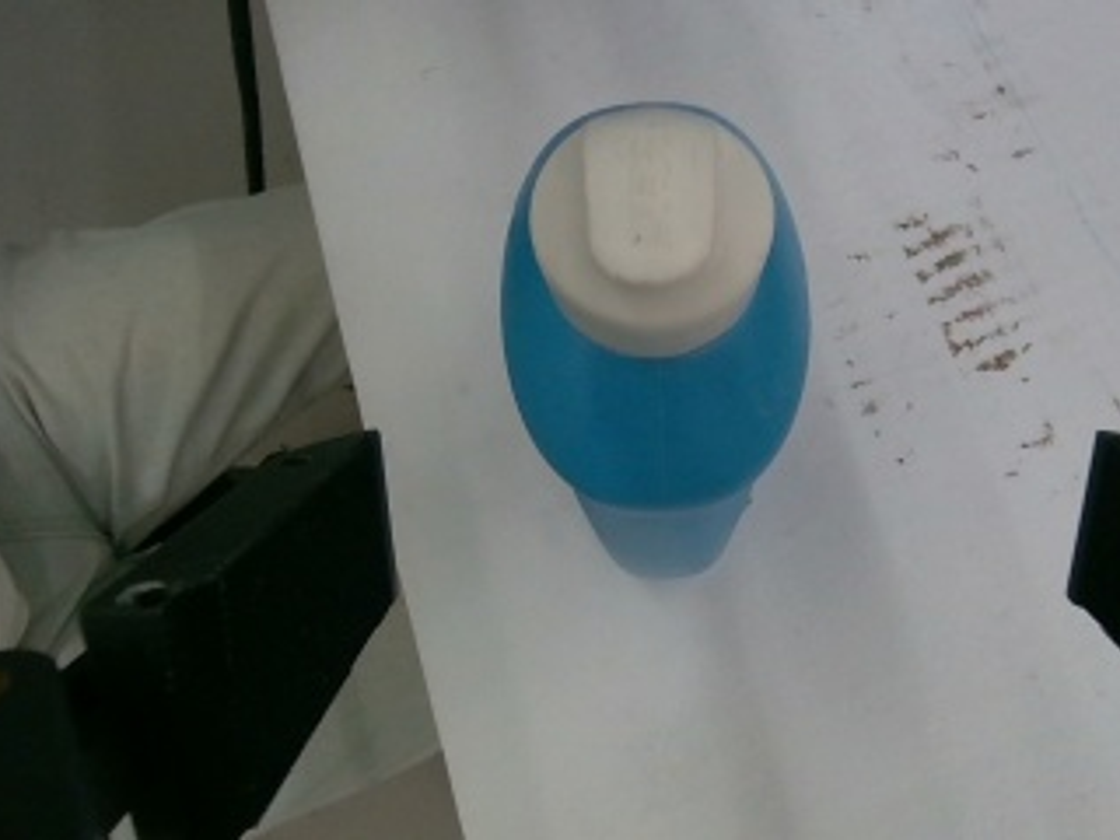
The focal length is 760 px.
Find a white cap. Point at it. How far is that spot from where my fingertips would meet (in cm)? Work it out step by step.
Where the fingertips would meet: at (720, 463), depth ≈ 11.2 cm
White cap: at (652, 201), depth ≈ 9.1 cm
Forward = object depth - fingertip depth = 9.1 - 11.2 = -2.1 cm
Right of the fingertips ≈ -1.0 cm
Down from the fingertips ≈ -3.3 cm
Total distance = √(forward² + right² + down²) = √((-2.1)² + (-1.0)² + (-3.3)²) = 4.0 cm
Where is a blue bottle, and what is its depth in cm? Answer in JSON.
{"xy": [652, 271], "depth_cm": 8.9}
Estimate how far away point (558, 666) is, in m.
0.27
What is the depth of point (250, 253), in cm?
44.6
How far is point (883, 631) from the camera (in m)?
0.27
